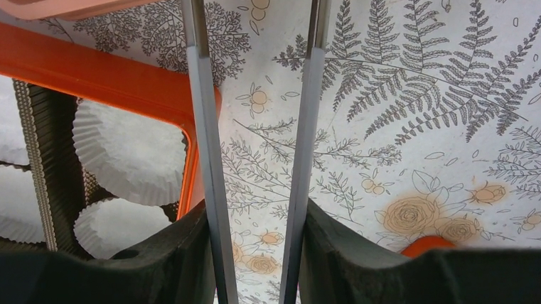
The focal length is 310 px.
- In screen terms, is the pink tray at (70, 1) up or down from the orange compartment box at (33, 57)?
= up
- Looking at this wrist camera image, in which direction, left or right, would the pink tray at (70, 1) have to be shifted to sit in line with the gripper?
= right
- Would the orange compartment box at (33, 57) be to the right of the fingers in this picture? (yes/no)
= No
